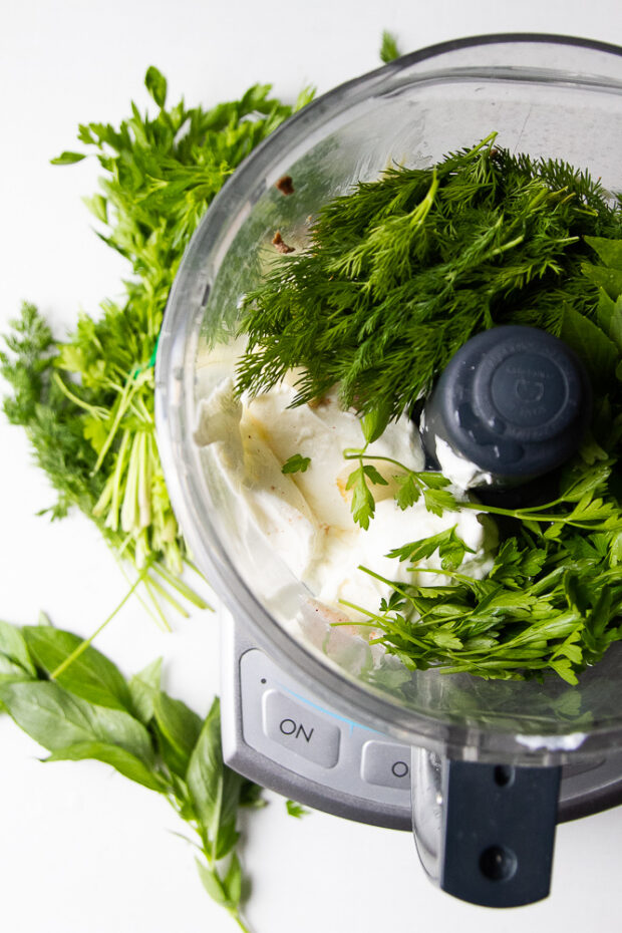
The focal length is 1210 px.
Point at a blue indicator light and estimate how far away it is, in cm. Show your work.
Location: (329, 711)
Edges: (279, 685), (380, 734)
Size in the image = √((380 − 279)² + (734 − 685)²) = 112 px
Actual size ≈ 4.2 cm
Depth = focal length × actual size ÷ size in the image = 1210 × 4.2 ÷ 112 = 45.4 cm
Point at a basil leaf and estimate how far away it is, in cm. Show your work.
Location: (214, 786)
Edges: (216, 697), (222, 856)
Size in the image = √((222 − 216)² + (856 − 697)²) = 159 px
Actual size ≈ 6.6 cm
Depth = focal length × actual size ÷ size in the image = 1210 × 6.6 ÷ 159 = 50.2 cm
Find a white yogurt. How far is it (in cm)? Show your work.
Location: (323, 493)
Edges: (203, 400), (443, 581)
Size in the image = √((443 − 203)² + (581 − 400)²) = 301 px
Actual size ≈ 9.6 cm
Depth = focal length × actual size ÷ size in the image = 1210 × 9.6 ÷ 301 = 38.6 cm
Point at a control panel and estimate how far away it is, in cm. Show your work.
Location: (308, 742)
Edges: (224, 678), (410, 821)
Size in the image = √((410 − 224)² + (821 − 678)²) = 235 px
Actual size ≈ 8.8 cm
Depth = focal length × actual size ÷ size in the image = 1210 × 8.8 ÷ 235 = 45.3 cm
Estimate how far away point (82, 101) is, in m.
0.526
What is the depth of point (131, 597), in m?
0.527
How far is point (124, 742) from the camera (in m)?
0.512
